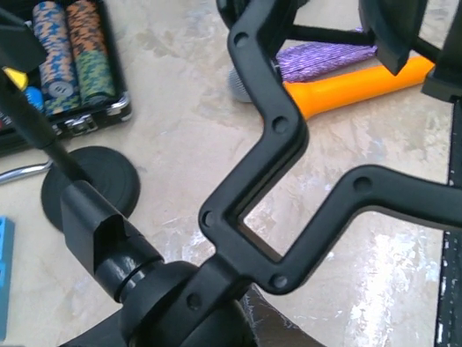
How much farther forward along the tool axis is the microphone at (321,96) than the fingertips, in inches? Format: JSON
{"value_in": 11.7}
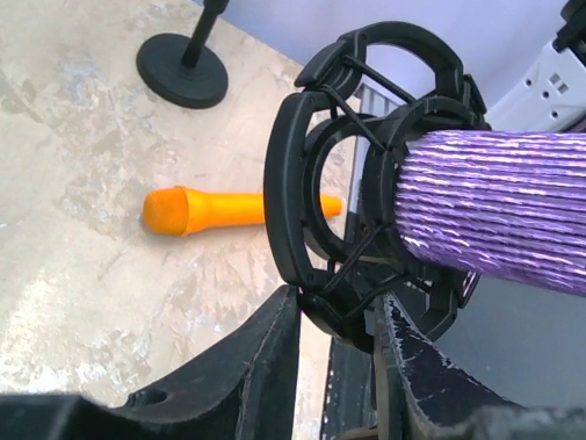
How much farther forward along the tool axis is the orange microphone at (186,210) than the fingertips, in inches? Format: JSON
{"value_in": 9.2}
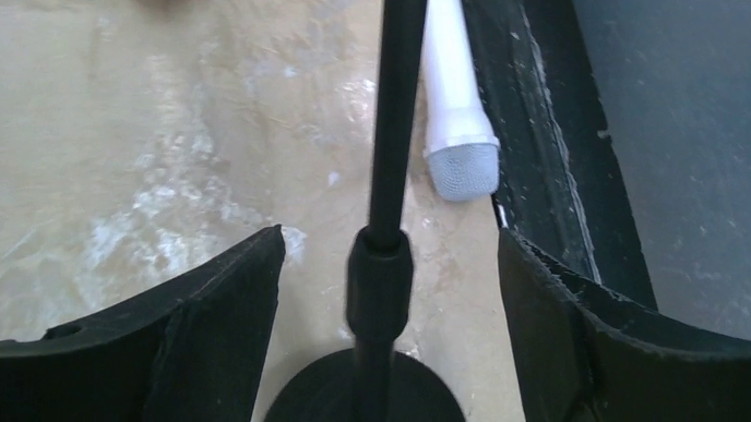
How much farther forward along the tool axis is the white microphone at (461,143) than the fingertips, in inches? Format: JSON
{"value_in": 4.7}
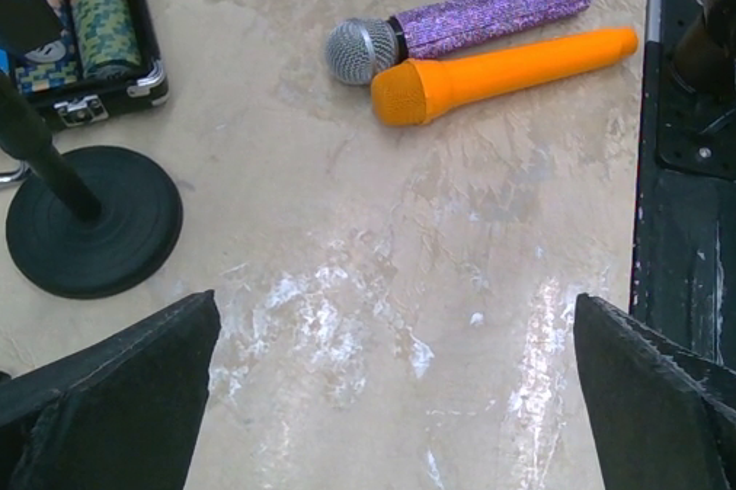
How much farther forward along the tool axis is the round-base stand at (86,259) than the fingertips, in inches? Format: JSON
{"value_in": 6.4}
